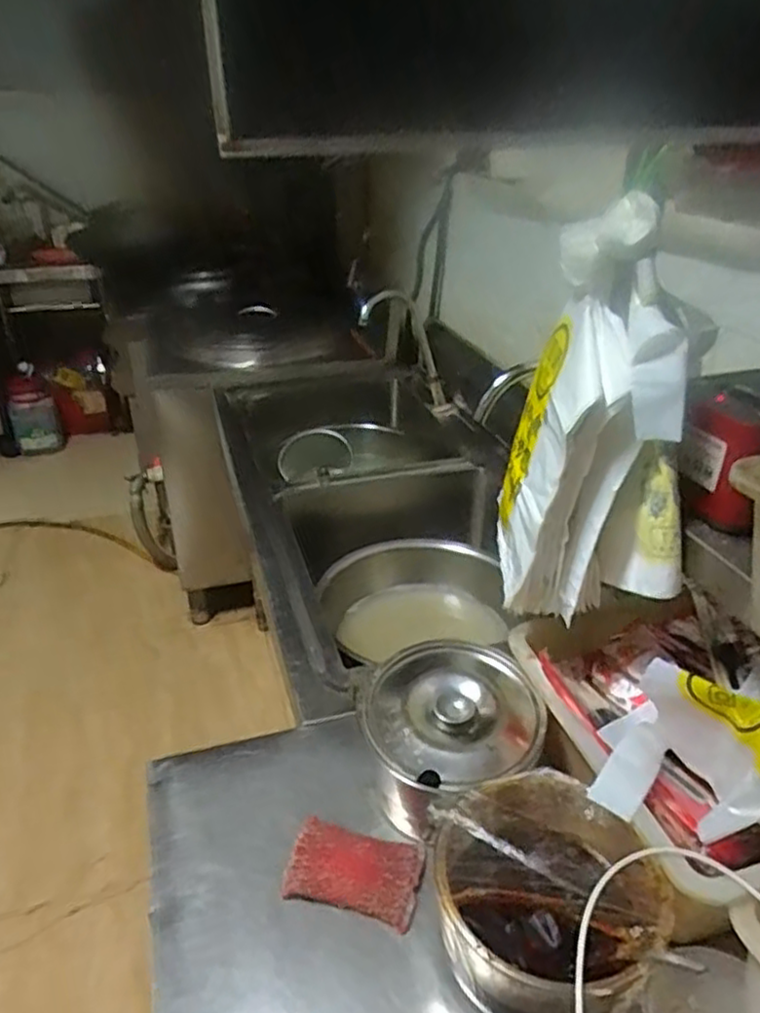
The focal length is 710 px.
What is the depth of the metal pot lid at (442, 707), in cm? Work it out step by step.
Edges: (360, 715), (546, 715)
Physical size ≈ 18.5 cm
Apparent size = 546 − 360 = 186 px
Depth = focal length × physical size / apparent size = 710 × 18.5 / 186 = 70.6 cm
